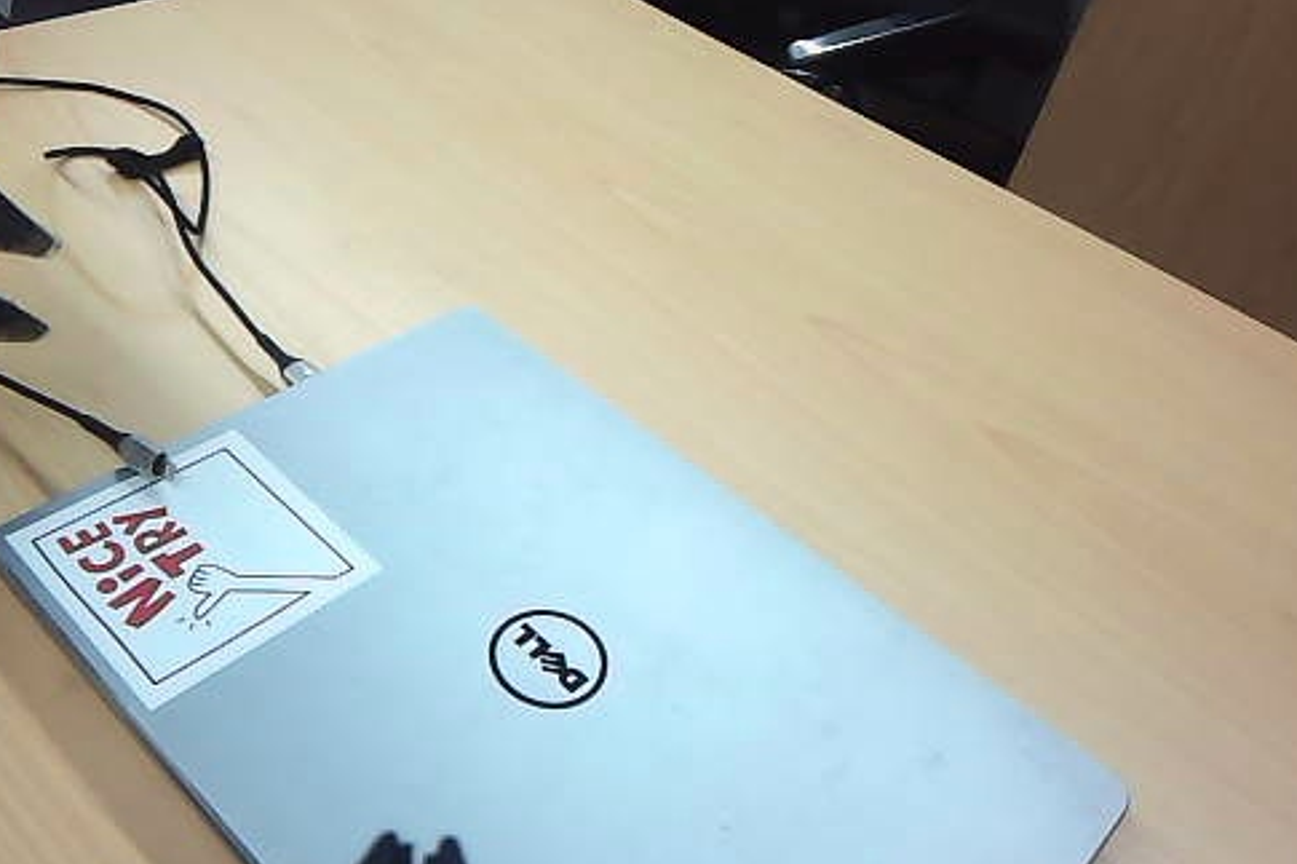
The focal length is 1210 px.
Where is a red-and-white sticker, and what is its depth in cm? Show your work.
Location: (180, 573)
Endpoints: (77, 624), (304, 493)
Size in the image = sqrt((304 - 77)**2 + (624 - 493)**2) = 262 px
Actual size ~ 9.0 cm
Depth = focal length * actual size / size in the image = 1210 * 9.0 / 262 = 41.6 cm
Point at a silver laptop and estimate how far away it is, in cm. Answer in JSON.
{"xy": [429, 600], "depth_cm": 41.8}
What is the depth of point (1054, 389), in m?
0.601
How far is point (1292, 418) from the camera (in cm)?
61.3
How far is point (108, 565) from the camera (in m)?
0.409
